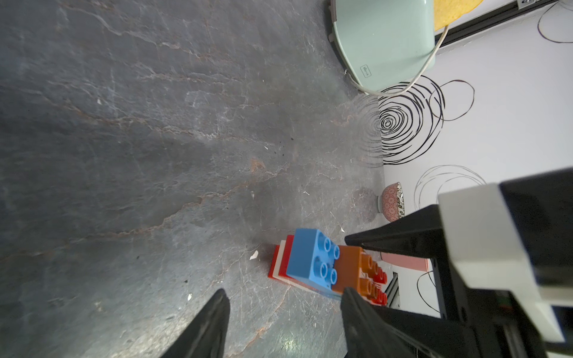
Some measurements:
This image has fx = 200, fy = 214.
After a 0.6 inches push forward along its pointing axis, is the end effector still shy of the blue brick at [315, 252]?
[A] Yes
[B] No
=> [A]
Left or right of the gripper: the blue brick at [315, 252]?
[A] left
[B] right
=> [B]
